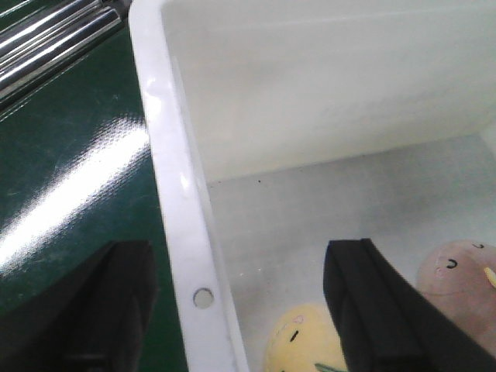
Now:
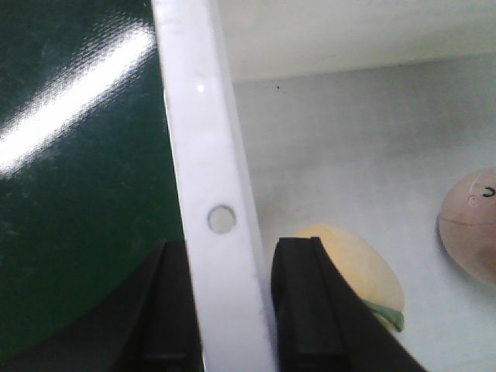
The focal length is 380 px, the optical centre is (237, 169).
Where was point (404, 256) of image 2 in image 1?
hidden
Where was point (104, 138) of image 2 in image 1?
[107, 237]
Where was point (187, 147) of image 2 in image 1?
[176, 251]
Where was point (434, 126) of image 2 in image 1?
[399, 208]
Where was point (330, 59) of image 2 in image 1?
[300, 157]
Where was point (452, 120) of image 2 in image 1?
[414, 201]
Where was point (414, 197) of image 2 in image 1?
hidden
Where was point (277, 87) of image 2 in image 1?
[259, 181]
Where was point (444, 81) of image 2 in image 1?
[403, 168]
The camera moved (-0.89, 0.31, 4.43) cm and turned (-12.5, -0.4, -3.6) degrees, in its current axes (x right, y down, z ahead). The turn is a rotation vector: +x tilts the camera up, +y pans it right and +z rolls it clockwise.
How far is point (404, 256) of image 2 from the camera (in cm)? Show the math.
In image 1: hidden, so can't triangulate
Depth by eye: about 30.7 cm
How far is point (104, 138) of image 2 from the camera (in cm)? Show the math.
In image 1: (107, 237)
Lens distortion: small
Corrected for the turn = (107, 237) rotated by (12.5, 0.4, 3.6) degrees = (110, 145)
Shift in y = 145 - 138 = 7 px, too small to triangulate
Depth by eye: about 31.1 cm
